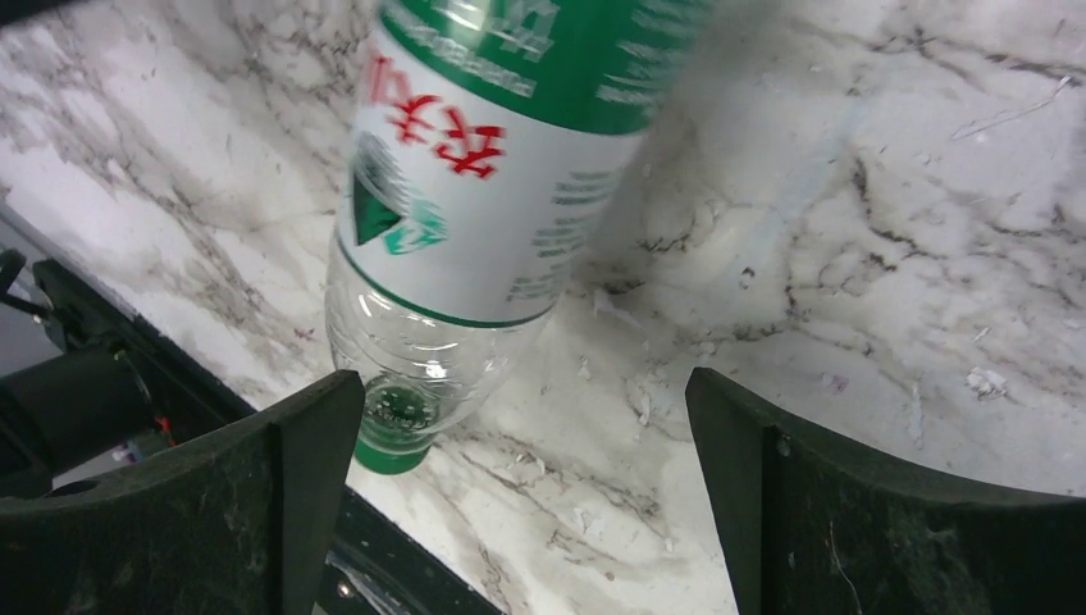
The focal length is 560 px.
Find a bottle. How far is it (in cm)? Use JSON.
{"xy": [514, 86], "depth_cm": 9.4}
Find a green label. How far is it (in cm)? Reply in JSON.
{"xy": [571, 60], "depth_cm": 9.2}
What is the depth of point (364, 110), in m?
0.110
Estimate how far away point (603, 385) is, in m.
0.189
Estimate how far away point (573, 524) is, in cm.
22.1
